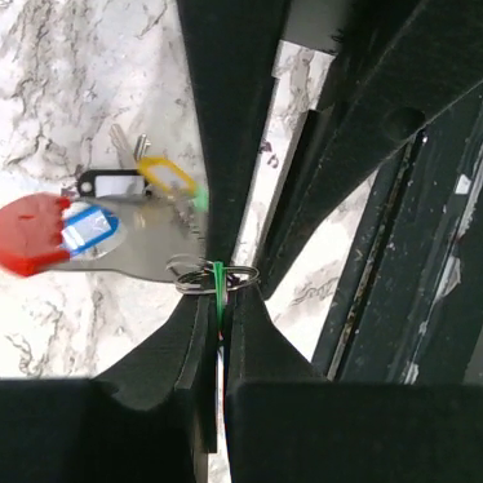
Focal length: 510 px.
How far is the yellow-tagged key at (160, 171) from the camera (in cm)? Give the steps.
Real span ≈ 3.8 cm
Endpoints: (142, 158), (188, 192)
Span in pixels = √((188 − 142)² + (192 − 158)²) = 57 px
Depth = focal length × real span / span in pixels = 510 × 3.8 / 57 = 34.0 cm
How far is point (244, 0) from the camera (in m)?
0.08
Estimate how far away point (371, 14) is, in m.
0.11
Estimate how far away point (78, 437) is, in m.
0.04
